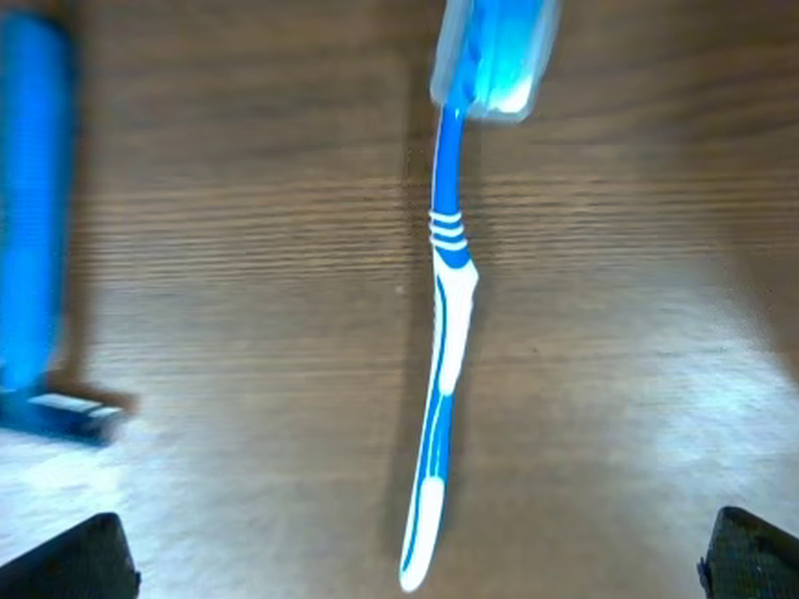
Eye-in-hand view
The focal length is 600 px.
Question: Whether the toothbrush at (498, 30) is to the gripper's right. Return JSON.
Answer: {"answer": true}

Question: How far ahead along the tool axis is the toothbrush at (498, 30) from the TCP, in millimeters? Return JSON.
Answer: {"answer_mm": 83}

